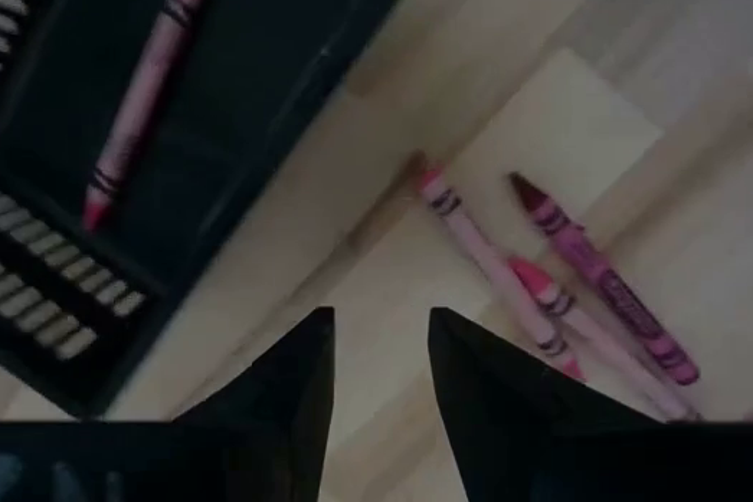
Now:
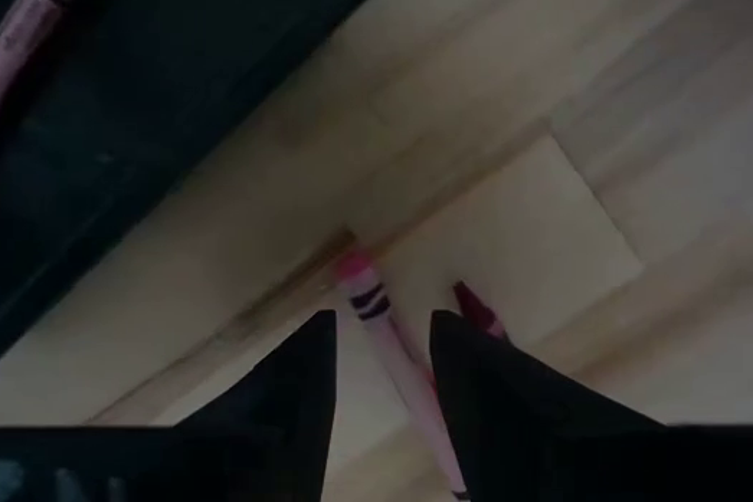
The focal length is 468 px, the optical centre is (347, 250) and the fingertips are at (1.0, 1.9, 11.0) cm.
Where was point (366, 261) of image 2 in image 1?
[437, 170]
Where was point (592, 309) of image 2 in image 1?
[626, 175]
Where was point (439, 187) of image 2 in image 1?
[484, 102]
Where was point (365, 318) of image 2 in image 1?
[444, 214]
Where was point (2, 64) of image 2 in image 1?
[152, 77]
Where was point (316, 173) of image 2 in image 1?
[387, 112]
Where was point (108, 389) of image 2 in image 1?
[249, 320]
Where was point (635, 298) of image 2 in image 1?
[660, 159]
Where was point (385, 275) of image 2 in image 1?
[453, 180]
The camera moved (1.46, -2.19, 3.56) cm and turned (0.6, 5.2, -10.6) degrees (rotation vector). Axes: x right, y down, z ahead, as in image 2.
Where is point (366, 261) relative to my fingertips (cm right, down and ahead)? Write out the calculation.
In image 1: (437, 170)
Lens distortion: small
Without the rotation = (437, 170) rotated by (-0.6, -5.2, 10.6) degrees = (406, 190)
Parallax in y = 190 - 261 = -71 px
Pixels from centre = 190 - 250 = -60 px
Depth = (focal length * move down - pixels from centre * move ahead) / parallax = (468 * (-2.19) - (-60) * 3.56) / (-71) = (-1024.92 - (-213.6)) / (-71) = -811.32 / (-71) = 11.4 cm
Right of the camera = (x - centre x) * depth / focal length = (366 - 347) * 11.4 / 468 = 0.5 cm
Down from the camera = (y - centre y) * depth / focal length = (261 - 250) * 11.4 / 468 = 0.3 cm
From the fingertips = (right, down, depth) - fingertips = (0.5, 0.3, 11.4) - (1.0, 1.9, 11.0) = (-0.5, -1.6, 0.4) cm
Between the fingers? maybe
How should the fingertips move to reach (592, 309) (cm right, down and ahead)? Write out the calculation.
In image 1: (626, 175)
Lens distortion: small
Without the rotation = (626, 175) rotated by (-0.6, -5.2, 10.6) degrees = (579, 230)
Parallax in y = 230 - 309 = -79 px
Pixels from centre = 230 - 250 = -20 px
Depth = (focal length * move down - pixels from centre * move ahead) / parallax = (468 * (-2.19) - (-20) * 3.56) / (-79) = (-1024.92 - (-71.2)) / (-79) = -953.72 / (-79) = 12.1 cm
Right of the camera = (x - centre x) * depth / focal length = (592 - 347) * 12.1 / 468 = 6.3 cm
Down from the camera = (y - centre y) * depth / focal length = (309 - 250) * 12.1 / 468 = 1.5 cm
From the fingertips = (right, down, depth) - fingertips = (6.3, 1.5, 12.1) - (1.0, 1.9, 11.0) = (5.3, -0.4, 1.1) cm
Between the fingers? no
